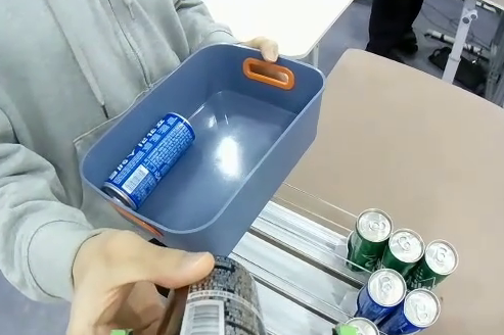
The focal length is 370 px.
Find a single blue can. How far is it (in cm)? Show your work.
Position in the image: (149, 158)
Opposite edges: (134, 147), (166, 173)
Size in the image = sqrt((166 - 134)**2 + (173 - 147)**2) = 41 px
True size ~ 5.2 cm
Depth = focal length * true size / size in the image = 370 * 5.2 / 41 = 46.9 cm
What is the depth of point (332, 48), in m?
2.32
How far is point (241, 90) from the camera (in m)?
0.53
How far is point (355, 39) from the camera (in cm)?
235.7
